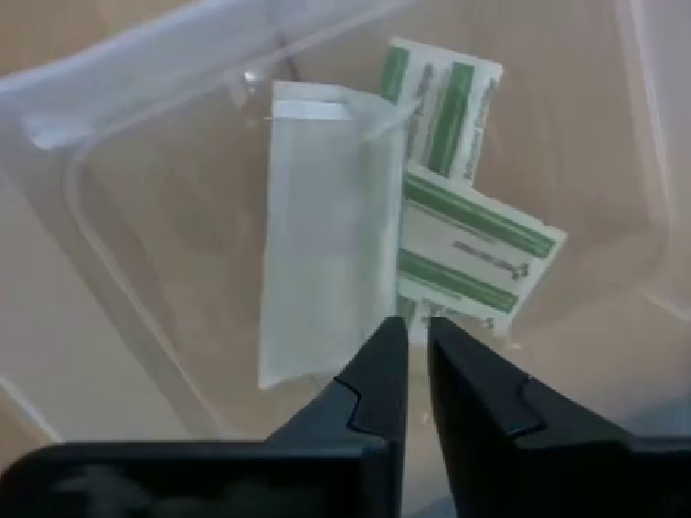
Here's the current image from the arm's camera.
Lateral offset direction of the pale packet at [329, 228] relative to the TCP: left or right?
left
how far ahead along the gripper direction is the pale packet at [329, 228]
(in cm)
3.2 centimetres
